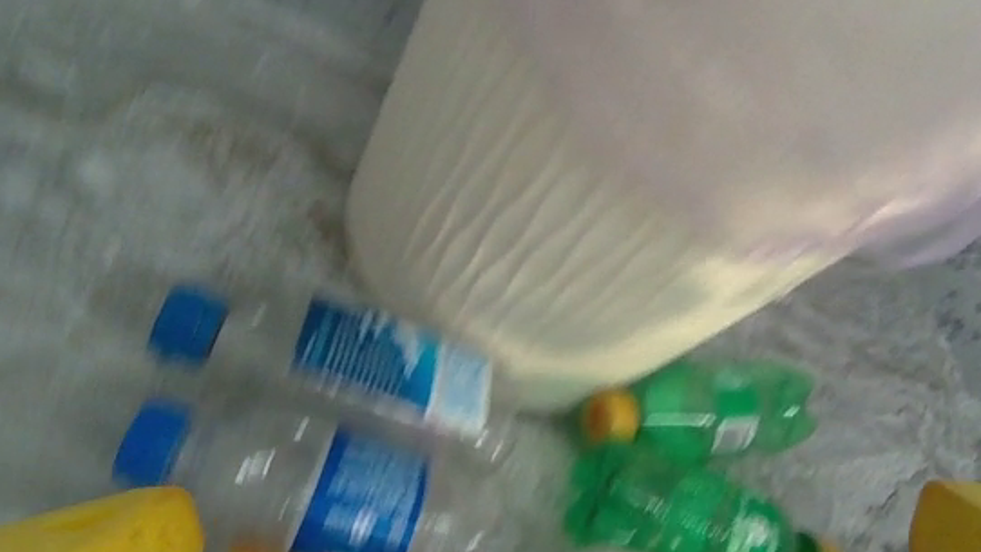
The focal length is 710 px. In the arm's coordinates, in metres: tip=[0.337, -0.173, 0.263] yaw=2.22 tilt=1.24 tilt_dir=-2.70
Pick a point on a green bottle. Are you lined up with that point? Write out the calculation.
Green bottle: at (695, 411)
Going straight down, the gripper lands: below the picture
Error right in the picture ≈ 0.201 m
Error up in the picture ≈ 0.164 m
Picture right, in the arm's axes = (cos(yaw), sin(yaw)) = (cos(2.22), sin(2.22)) = (-0.605, 0.797)
Picture up, in the arm's axes = (-sin(yaw), cos(yaw)) = (-0.797, -0.605)
Move = error right × picture right + error up × picture up = 0.201 × (-0.605, 0.797) + 0.164 × (-0.797, -0.605) = (-0.252, 0.061) m
Target = tip + move = (0.337, -0.173) + (-0.252, 0.061) = (0.085, -0.112) m
Distance to move = √((-0.252)² + 0.061²) = 0.259 m
Lined up (within 0.02 m)? 0.259 ≥ 0.02, so no
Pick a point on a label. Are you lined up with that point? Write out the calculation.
Label: at (361, 348)
Going straight down, the gripper lands: below the picture
Error right in the picture ≈ 0.013 m
Error up in the picture ≈ 0.140 m
Picture right, in the arm's axes = (cos(yaw), sin(yaw)) = (cos(2.22), sin(2.22)) = (-0.605, 0.797)
Picture up, in the arm's axes = (-sin(yaw), cos(yaw)) = (-0.797, -0.605)
Move = error right × picture right + error up × picture up = 0.013 × (-0.605, 0.797) + 0.140 × (-0.797, -0.605) = (-0.119, -0.074) m
Target = tip + move = (0.337, -0.173) + (-0.119, -0.074) = (0.218, -0.247) m
Distance to move = √((-0.119)² + (-0.074)²) = 0.140 m
Lined up (within 0.02 m)? 0.140 ≥ 0.02, so no
